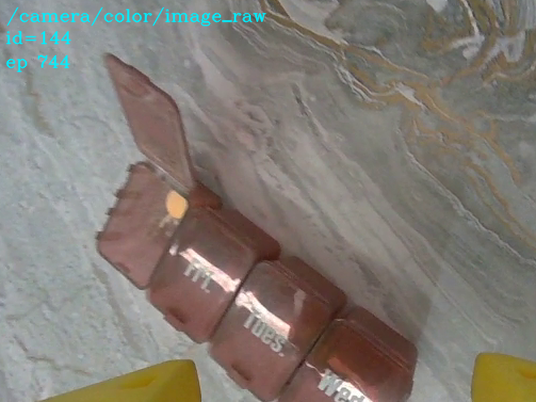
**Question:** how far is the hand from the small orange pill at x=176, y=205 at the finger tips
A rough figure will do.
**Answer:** Something like 78 mm.

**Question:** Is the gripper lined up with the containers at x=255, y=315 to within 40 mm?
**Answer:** Yep.

